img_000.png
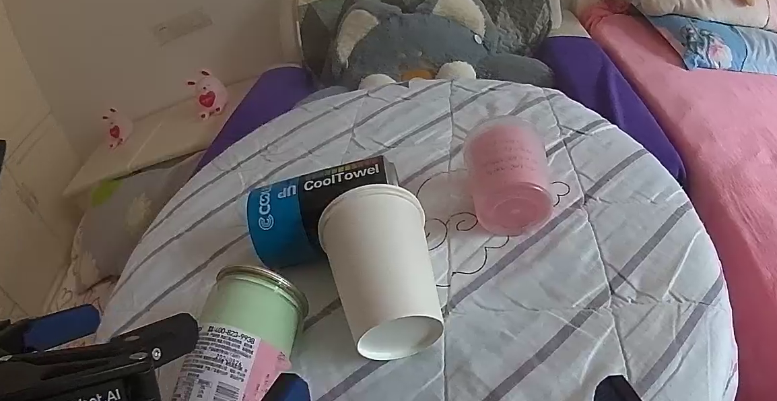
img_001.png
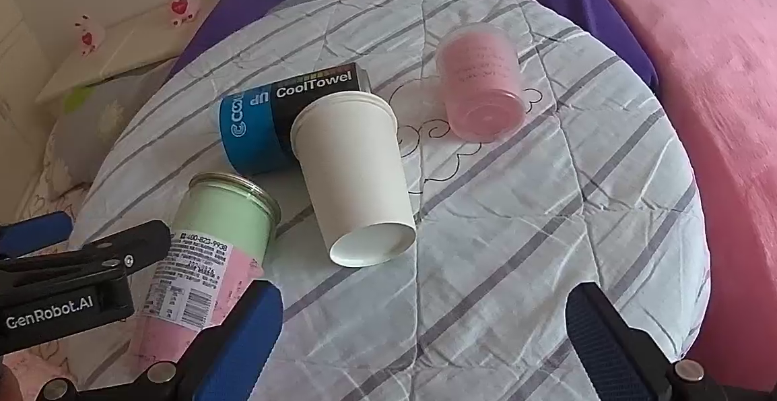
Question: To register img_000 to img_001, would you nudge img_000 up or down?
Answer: Up

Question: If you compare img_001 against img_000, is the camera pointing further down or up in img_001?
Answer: Down

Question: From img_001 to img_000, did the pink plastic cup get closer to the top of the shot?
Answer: No

